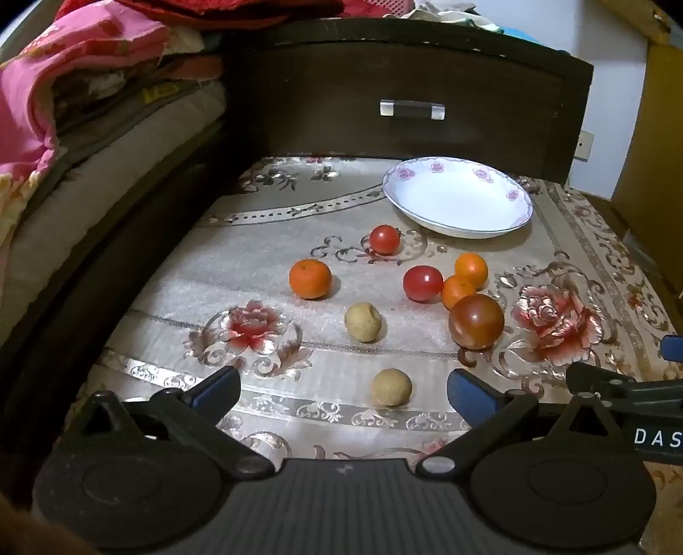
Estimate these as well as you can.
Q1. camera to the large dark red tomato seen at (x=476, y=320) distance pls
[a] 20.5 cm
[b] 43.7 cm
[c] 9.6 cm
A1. a

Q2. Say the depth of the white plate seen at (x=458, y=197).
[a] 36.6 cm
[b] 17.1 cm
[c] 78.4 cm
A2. a

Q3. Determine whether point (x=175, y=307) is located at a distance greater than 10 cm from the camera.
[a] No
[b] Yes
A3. b

